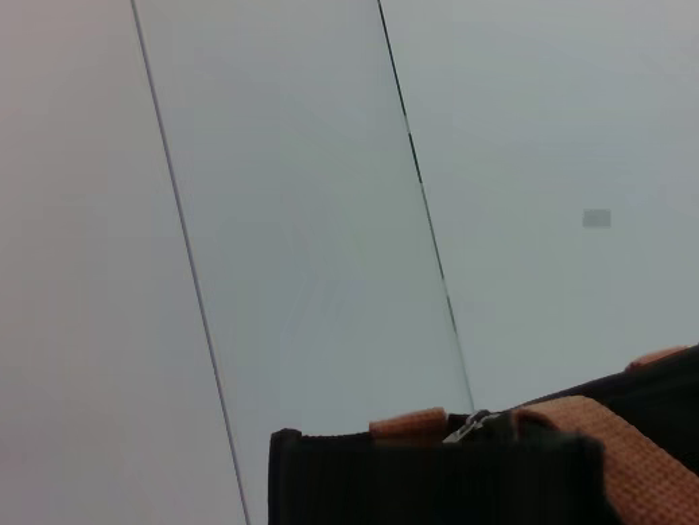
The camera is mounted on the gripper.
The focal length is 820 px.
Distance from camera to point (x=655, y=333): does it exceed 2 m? nope
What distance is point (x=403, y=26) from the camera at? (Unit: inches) I'd estimate 37.8 in.
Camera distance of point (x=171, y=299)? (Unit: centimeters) It's about 56.6 cm away.
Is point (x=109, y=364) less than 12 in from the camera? nope
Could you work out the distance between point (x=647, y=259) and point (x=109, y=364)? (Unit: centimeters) I get 58.9 cm.
